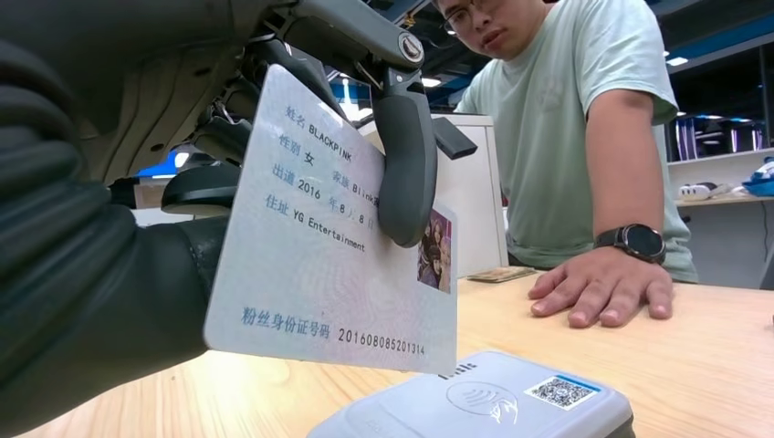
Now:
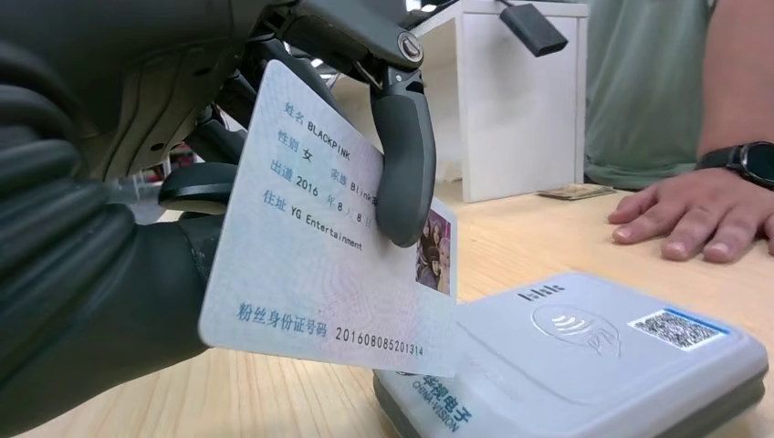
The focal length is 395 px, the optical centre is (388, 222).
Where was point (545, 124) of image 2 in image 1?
[468, 215]
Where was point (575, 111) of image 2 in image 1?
[492, 203]
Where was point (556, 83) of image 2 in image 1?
[473, 180]
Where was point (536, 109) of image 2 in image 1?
[458, 202]
